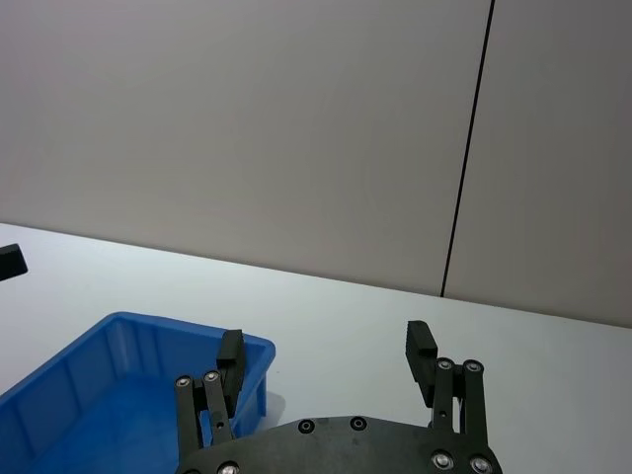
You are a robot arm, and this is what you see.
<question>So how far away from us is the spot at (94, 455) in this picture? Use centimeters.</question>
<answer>32.4</answer>
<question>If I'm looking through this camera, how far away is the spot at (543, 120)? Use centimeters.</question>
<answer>44.5</answer>
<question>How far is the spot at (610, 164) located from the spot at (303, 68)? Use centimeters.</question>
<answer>38.3</answer>
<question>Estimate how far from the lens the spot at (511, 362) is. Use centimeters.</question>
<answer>43.8</answer>
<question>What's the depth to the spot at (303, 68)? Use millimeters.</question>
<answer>505</answer>
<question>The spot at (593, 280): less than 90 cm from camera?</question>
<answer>yep</answer>
